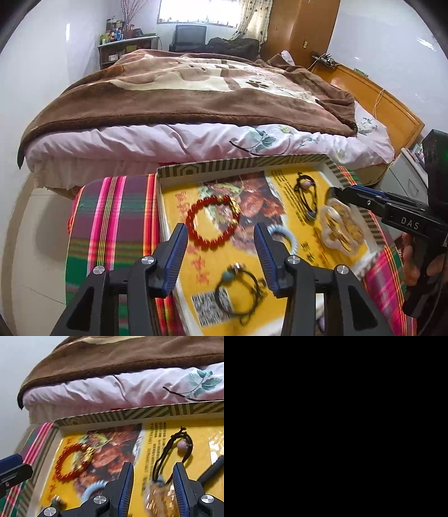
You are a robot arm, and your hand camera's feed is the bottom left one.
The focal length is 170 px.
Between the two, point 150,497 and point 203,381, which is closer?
point 150,497

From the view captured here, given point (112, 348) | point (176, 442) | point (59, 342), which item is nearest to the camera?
point (176, 442)

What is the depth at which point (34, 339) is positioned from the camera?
131.2 cm

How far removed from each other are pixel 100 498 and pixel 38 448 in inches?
12.22

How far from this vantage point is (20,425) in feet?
4.30

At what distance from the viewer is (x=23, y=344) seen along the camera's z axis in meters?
1.23

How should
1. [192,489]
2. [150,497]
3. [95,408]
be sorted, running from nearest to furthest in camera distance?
[192,489] < [150,497] < [95,408]

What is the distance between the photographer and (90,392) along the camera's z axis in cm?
51.4

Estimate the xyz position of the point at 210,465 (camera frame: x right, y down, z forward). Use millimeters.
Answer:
(113, 47, 168)

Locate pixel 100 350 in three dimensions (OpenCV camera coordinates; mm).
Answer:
(-60, -311, 647)

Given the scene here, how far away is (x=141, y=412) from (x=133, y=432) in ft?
0.11

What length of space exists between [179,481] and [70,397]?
0.52 m

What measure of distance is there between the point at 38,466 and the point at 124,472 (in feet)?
0.72

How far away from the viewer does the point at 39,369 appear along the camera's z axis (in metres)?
0.68

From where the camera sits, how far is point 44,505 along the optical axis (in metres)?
0.24

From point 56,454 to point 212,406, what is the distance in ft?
0.91

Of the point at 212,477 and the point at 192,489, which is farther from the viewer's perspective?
the point at 212,477

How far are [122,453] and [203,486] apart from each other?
12.2cm

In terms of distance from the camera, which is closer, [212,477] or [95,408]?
[212,477]

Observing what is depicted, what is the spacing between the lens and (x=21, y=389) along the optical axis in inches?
27.79

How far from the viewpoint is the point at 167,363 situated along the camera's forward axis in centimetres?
42.0

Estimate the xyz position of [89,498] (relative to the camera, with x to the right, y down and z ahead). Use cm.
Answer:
(-3.4, 9.5, 21.0)

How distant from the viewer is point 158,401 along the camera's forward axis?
0.40 metres
